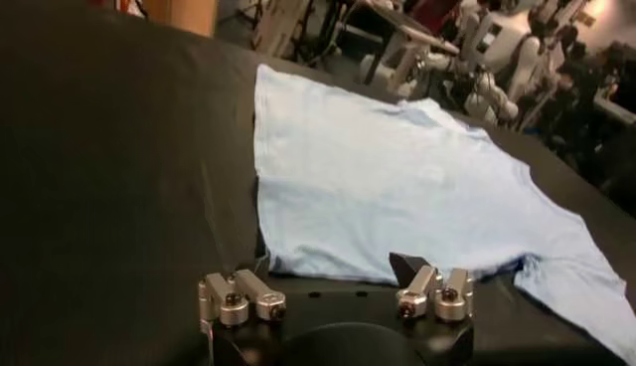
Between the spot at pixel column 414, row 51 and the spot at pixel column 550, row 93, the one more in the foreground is the spot at pixel column 414, row 51.
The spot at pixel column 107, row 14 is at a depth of 0.52 m.
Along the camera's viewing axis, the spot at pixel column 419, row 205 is 0.43 m out.
